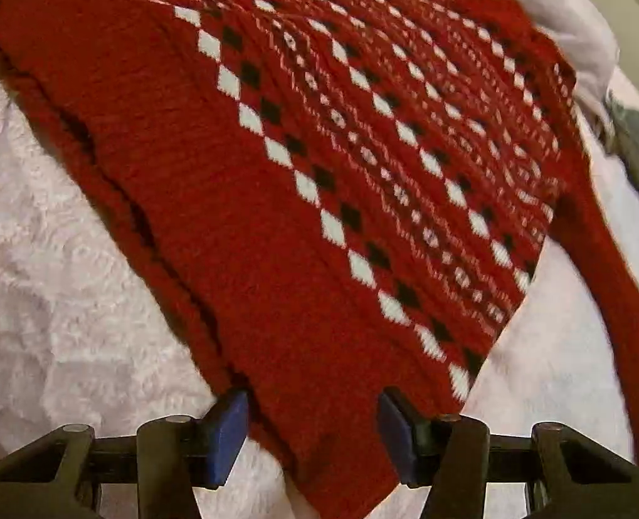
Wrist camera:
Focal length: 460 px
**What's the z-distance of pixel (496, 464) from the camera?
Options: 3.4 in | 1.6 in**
3.4 in

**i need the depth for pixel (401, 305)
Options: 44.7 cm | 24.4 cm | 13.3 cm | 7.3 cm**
24.4 cm

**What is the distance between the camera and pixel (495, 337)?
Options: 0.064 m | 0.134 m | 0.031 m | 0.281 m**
0.281 m

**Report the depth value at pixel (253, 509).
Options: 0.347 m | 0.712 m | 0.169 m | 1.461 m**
0.169 m

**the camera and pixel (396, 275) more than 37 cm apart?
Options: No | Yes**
No

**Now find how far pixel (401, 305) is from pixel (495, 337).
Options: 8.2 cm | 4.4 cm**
8.2 cm

